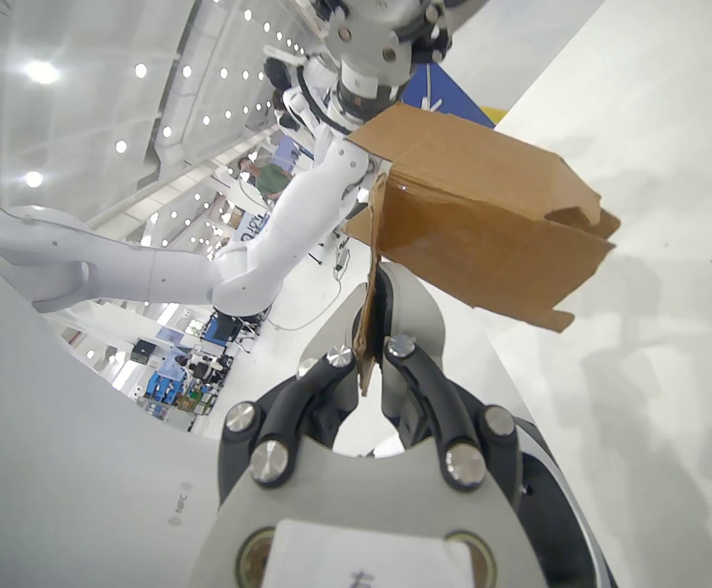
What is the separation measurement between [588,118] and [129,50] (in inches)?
208.29

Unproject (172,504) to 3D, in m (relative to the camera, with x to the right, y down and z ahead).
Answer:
(-0.187, 0.217, 0.230)

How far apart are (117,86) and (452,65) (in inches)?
175.40

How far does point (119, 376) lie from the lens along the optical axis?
3.672 meters

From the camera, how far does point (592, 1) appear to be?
57.49 inches

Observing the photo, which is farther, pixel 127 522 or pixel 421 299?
pixel 127 522

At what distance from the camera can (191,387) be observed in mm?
3721

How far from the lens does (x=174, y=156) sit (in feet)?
15.826

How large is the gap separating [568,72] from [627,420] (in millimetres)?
552

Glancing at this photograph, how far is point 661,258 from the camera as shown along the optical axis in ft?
0.758

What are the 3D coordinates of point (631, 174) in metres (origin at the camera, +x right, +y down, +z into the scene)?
(0.300, -0.119, 0.285)

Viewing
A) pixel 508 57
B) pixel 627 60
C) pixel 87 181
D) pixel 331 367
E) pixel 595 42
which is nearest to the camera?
pixel 331 367

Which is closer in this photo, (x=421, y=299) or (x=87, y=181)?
(x=421, y=299)

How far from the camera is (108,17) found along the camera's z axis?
2.614 metres

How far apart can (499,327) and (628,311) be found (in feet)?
0.416

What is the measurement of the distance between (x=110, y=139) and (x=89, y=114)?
0.537 metres

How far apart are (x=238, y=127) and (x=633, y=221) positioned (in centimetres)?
724.1

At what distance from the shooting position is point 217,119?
5.424 meters

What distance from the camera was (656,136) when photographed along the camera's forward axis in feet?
0.910

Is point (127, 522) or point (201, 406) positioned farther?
point (201, 406)

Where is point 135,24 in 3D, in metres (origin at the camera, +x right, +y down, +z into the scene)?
(-3.010, -3.311, 2.980)

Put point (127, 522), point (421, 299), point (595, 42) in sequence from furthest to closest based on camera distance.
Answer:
point (595, 42) > point (127, 522) > point (421, 299)

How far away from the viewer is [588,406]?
22.7cm
